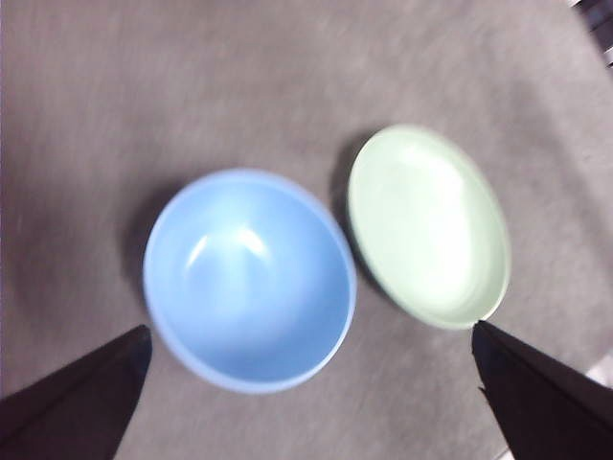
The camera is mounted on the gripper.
1. Quick one: depth of the plate @ 429,225?
Around 43.0 centimetres.
2. Teleop check — nudging the hand 30 centimetres forward, would it still be short of the bowl @ 248,278?
No.
3. How far must the arm move sideways so the gripper is aligned with the plate @ 429,225?
Right 11.3 centimetres.
4. Which way is the bowl @ 248,278 from the gripper, left or right?
Left.
